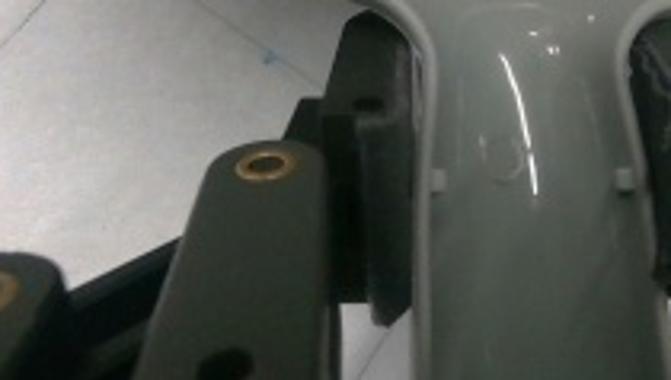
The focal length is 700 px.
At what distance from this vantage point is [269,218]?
0.072 metres

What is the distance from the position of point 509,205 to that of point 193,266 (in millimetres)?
41

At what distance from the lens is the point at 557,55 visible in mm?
94

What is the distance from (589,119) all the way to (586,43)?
0.012 m

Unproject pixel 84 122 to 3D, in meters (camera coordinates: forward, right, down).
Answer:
(0.143, -0.047, -0.013)

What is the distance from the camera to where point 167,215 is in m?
0.140

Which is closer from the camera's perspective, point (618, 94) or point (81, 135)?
point (618, 94)

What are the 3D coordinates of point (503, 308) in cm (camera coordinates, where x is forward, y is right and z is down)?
(8.5, 2.1, 1.5)

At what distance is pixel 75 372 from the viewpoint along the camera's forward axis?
0.071 m

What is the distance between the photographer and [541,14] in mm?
97

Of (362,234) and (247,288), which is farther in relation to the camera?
(362,234)

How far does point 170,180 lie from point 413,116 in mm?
65

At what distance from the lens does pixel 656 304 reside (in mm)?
82

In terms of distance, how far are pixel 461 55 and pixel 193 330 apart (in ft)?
0.184

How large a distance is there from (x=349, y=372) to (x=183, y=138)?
2.15 inches

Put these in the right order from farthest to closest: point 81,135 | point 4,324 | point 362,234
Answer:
point 81,135 → point 362,234 → point 4,324

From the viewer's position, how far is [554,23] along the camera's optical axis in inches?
3.77

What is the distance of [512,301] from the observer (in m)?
0.084

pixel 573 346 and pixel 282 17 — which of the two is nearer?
pixel 573 346

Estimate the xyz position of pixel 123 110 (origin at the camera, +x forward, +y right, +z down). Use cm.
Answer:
(14.3, -4.0, -1.6)

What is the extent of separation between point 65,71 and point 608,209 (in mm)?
108

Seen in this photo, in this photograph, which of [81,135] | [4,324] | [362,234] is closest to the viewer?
[4,324]

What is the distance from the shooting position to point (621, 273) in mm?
83
